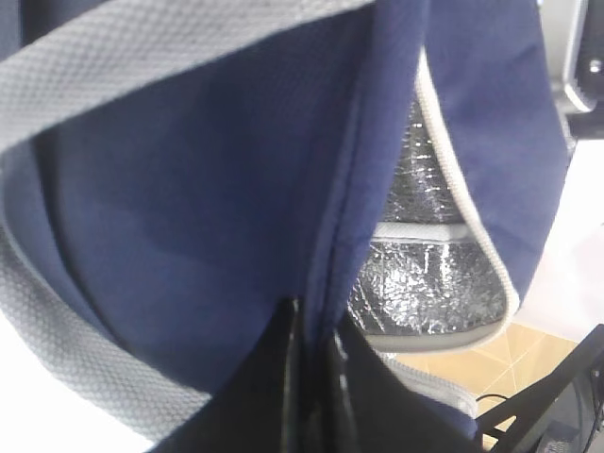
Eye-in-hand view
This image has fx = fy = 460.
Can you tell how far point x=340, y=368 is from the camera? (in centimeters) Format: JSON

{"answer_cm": 8.4}

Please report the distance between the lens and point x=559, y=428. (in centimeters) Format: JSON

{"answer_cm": 54.8}

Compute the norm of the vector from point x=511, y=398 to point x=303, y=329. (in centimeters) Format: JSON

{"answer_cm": 56.7}

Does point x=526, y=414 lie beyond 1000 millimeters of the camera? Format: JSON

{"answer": false}

